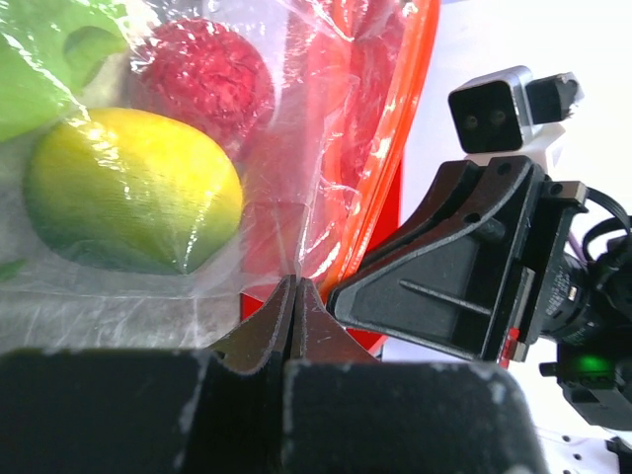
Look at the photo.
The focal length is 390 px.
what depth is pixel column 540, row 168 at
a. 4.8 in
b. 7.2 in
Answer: b
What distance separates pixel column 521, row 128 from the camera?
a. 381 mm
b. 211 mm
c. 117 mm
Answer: b
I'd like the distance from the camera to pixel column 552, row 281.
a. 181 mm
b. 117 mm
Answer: a
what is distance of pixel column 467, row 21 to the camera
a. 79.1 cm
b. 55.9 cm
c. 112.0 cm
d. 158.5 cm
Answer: a
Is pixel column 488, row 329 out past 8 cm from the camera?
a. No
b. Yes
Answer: b
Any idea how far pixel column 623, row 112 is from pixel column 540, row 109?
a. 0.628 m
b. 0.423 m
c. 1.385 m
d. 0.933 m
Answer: a
